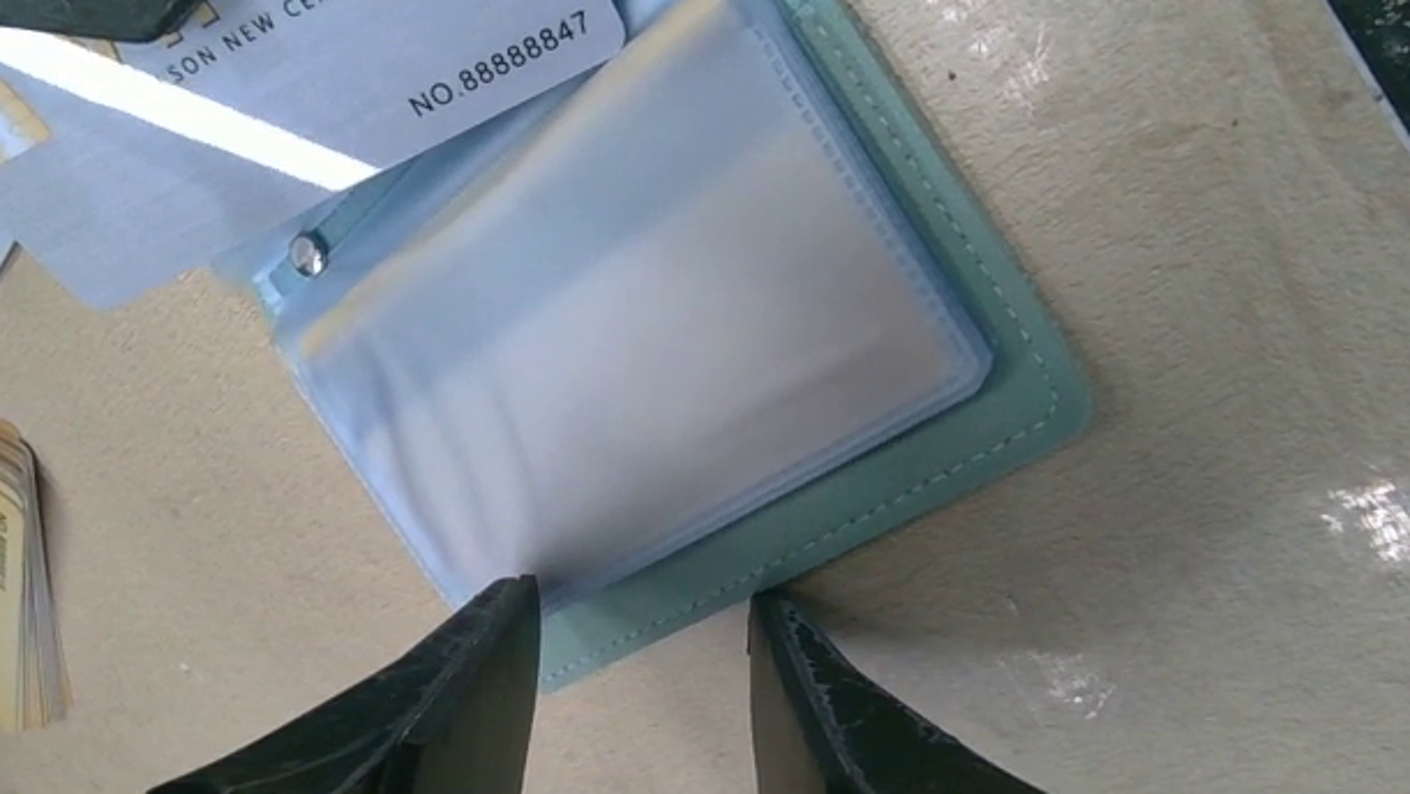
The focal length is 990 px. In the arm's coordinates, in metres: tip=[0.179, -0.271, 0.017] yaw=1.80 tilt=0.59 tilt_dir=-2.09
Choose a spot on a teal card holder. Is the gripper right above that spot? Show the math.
Teal card holder: at (903, 488)
Going straight down, the gripper lands at: (656, 592)
Error right in the picture ~ 0.035 m
Error up in the picture ~ 0.025 m
Picture right, in the arm's axes = (cos(yaw), sin(yaw)) = (cos(1.80), sin(1.80)) = (-0.227, 0.974)
Picture up, in the arm's axes = (-sin(yaw), cos(yaw)) = (-0.974, -0.227)
Move = error right * picture right + error up * picture up = 0.035 * (-0.227, 0.974) + 0.025 * (-0.974, -0.227) = (-0.032, 0.028) m
Target = tip + move = (0.179, -0.271) + (-0.032, 0.028) = (0.147, -0.243) m
Distance to move = sqrt((-0.032)**2 + 0.028**2) = 0.043 m
Lined up (within 0.02 m)? 0.043 >= 0.02, so no
